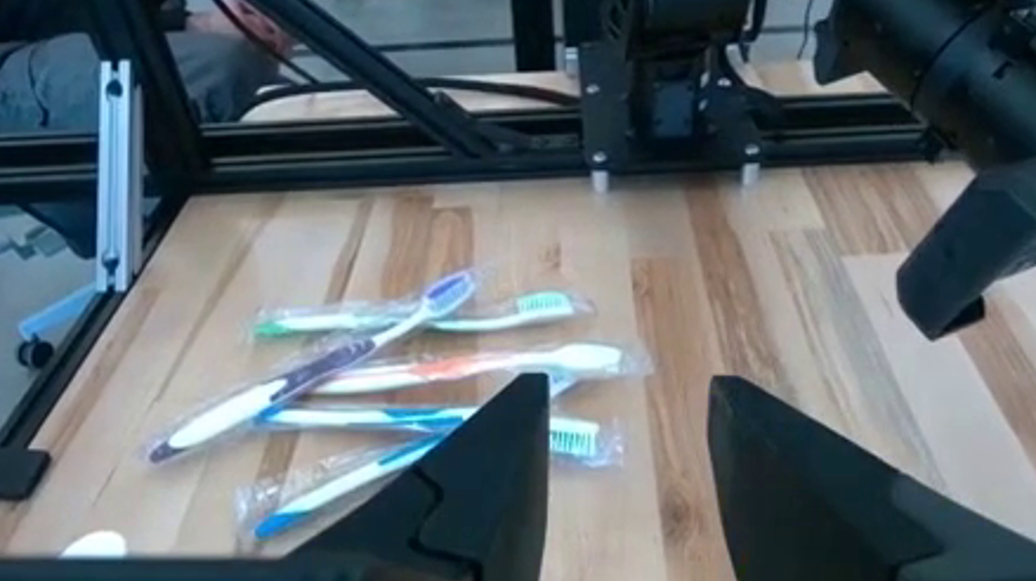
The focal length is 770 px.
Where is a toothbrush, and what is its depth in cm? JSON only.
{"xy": [256, 402], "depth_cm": 38.7}
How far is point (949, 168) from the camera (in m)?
0.551
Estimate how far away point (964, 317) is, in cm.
21.1
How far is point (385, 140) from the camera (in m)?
0.587
